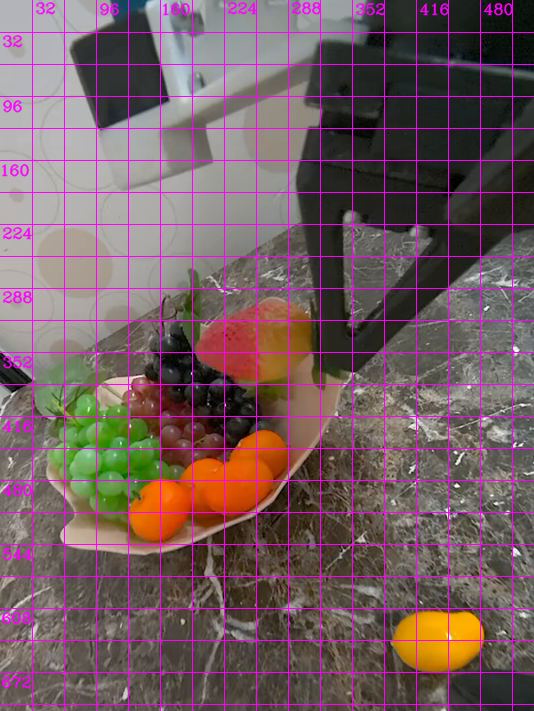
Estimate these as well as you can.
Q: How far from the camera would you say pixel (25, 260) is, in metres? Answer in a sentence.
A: In this image, the depth of pixel (25, 260) is roughly 0.701 metres.
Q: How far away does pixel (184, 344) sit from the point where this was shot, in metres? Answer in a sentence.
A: Pixel (184, 344) is at a depth of 0.395 metres.
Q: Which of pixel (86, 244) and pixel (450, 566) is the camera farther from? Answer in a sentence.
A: Checking pixel (86, 244) against pixel (450, 566), the farther from the camera turns out to be pixel (86, 244).
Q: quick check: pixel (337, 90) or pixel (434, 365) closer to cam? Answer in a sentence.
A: Between pixel (434, 365) and pixel (337, 90), the nearer to the camera turns out to be pixel (337, 90).
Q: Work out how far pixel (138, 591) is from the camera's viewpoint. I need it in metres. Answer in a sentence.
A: Judging by eye, pixel (138, 591) is 0.311 metres from the camera.
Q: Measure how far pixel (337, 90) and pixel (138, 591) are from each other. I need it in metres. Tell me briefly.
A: Straight-line distance, pixel (337, 90) to pixel (138, 591): 0.322 metres.
